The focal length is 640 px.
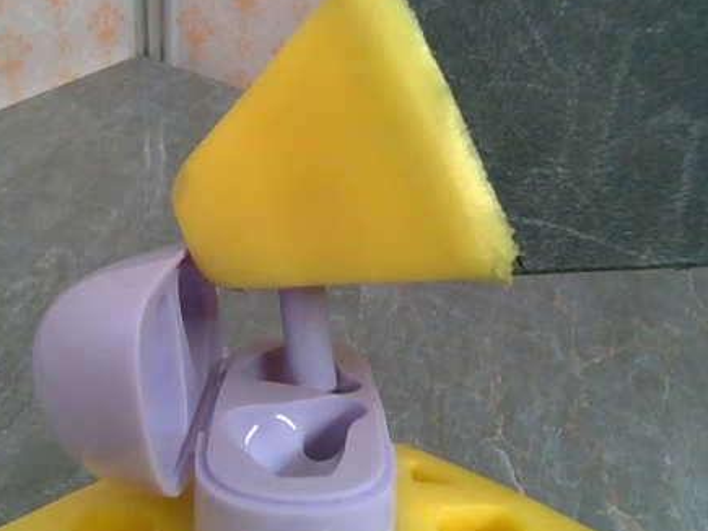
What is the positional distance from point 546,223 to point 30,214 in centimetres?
49.5

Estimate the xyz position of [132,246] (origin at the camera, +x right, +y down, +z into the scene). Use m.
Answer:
(-0.166, -0.014, 0.467)

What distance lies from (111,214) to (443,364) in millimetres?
280

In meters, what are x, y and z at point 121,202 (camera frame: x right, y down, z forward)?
(-0.191, -0.051, 0.508)

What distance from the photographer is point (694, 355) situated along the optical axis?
1.579 ft

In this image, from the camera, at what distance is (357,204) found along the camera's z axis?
6.7cm

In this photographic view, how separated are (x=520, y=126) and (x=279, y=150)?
0.025 m

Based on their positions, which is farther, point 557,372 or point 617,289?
point 617,289

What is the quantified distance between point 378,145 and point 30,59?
27.67 inches

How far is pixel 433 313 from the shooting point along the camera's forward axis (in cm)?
46.8

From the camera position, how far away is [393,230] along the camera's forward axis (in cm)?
6.6

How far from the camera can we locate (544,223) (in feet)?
0.210

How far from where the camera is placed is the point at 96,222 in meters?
0.483

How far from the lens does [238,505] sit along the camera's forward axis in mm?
55

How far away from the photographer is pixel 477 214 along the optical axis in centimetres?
6.3

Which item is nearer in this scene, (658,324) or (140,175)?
(658,324)

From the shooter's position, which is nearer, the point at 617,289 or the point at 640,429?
the point at 640,429

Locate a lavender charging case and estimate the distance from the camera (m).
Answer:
[293,504], 0.055 m
